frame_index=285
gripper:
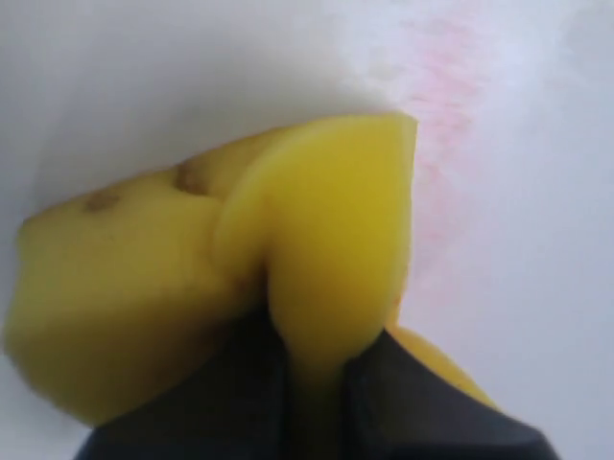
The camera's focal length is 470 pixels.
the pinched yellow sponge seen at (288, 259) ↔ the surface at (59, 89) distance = 7 centimeters.
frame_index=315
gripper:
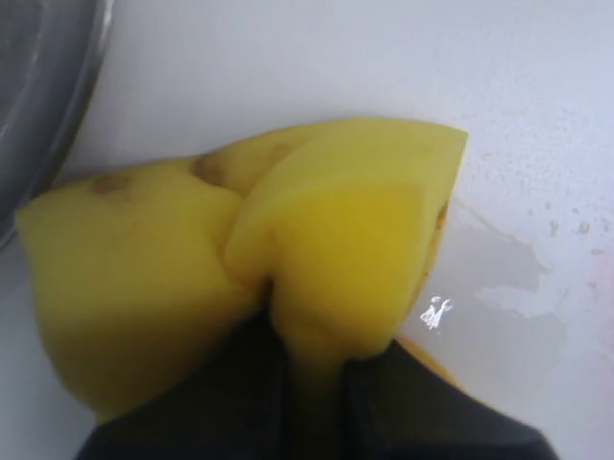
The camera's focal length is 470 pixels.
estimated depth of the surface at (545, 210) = 12 centimeters.
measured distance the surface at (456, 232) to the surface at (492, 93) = 4 centimeters.
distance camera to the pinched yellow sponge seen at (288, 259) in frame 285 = 10 centimeters.
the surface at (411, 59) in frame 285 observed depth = 13 centimeters.
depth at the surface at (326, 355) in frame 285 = 9 centimeters.
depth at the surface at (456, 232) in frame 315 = 12 centimeters.
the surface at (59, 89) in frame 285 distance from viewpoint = 12 centimeters.
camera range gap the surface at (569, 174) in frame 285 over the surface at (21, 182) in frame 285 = 3 centimeters.
